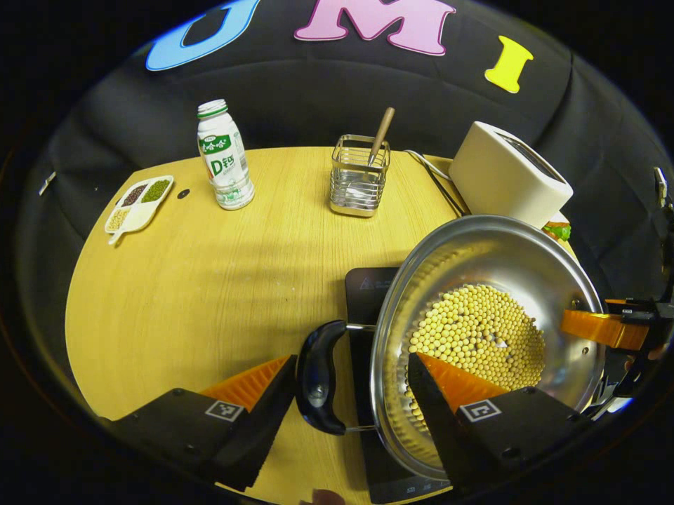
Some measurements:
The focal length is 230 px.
The small bottle located at (224, 156) and the shiny silver steel pot located at (499, 259): which of them is farther from the lens?
The small bottle
The small bottle located at (224, 156) from the shiny silver steel pot located at (499, 259), distance? Round it.
36 centimetres
How far from the camera would you say the spot at (371, 285) is? Round it.
21 centimetres
What's the distance from my viewpoint to the spot at (223, 282)? Round it.
26 centimetres
What's the z-distance of the spot at (352, 341) from the camera? Round it.
17 centimetres
How far does the spot at (505, 324) sit from the spot at (301, 104)? Round it.
59 centimetres
If you measured from the camera, would the spot at (191, 252) or the spot at (505, 324) be closer?
The spot at (505, 324)
How far apart, point to point, are the spot at (223, 282) and the spot at (352, 341)? Round it.
19 centimetres
